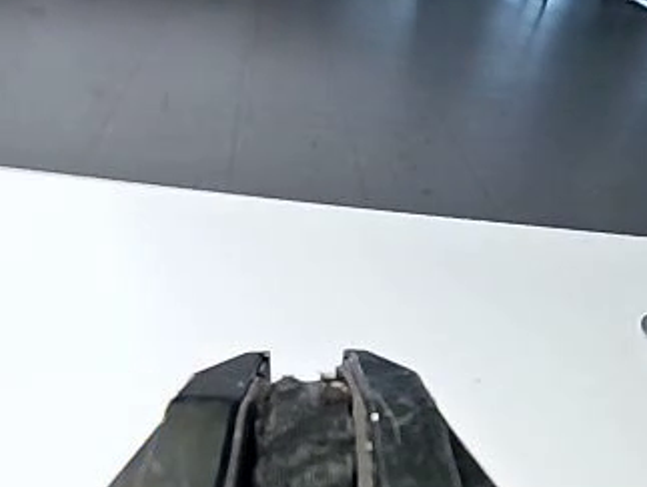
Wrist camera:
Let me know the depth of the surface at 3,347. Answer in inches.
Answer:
11.9 inches.
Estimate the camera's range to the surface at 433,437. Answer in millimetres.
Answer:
67 millimetres.
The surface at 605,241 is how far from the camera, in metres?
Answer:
0.497 metres.
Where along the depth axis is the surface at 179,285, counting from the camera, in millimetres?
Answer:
365 millimetres.
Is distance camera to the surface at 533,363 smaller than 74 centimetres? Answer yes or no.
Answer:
Yes.
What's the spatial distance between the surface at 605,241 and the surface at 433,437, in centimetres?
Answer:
48.2 centimetres.
